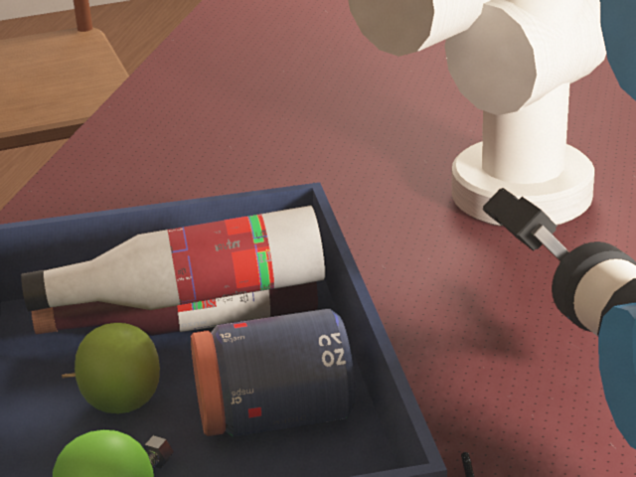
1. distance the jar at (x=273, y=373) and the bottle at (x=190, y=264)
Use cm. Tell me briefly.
roughly 12.6 cm
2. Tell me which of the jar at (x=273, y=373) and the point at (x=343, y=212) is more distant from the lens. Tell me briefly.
Looks like the point at (x=343, y=212).
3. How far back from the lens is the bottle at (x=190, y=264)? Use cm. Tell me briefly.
Looks like 96.4 cm.
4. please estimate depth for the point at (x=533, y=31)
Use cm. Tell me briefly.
About 109.0 cm.
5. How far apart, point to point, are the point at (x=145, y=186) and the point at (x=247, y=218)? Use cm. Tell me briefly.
Just about 32.9 cm.
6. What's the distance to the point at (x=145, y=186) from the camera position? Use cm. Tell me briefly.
129.4 cm.
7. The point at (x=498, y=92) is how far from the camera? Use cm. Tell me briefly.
I'd estimate 113.2 cm.
